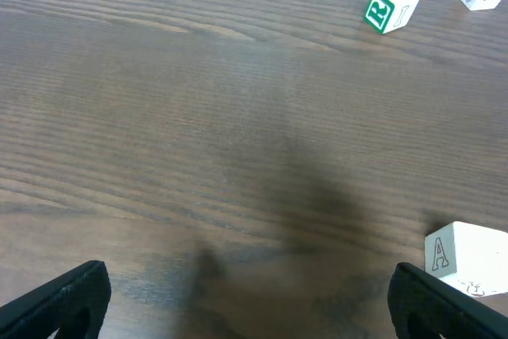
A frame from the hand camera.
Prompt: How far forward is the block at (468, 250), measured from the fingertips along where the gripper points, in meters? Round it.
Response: 0.05 meters

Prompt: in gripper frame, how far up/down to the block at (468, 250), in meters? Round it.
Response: Down by 0.03 meters

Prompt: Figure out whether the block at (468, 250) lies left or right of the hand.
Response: Right

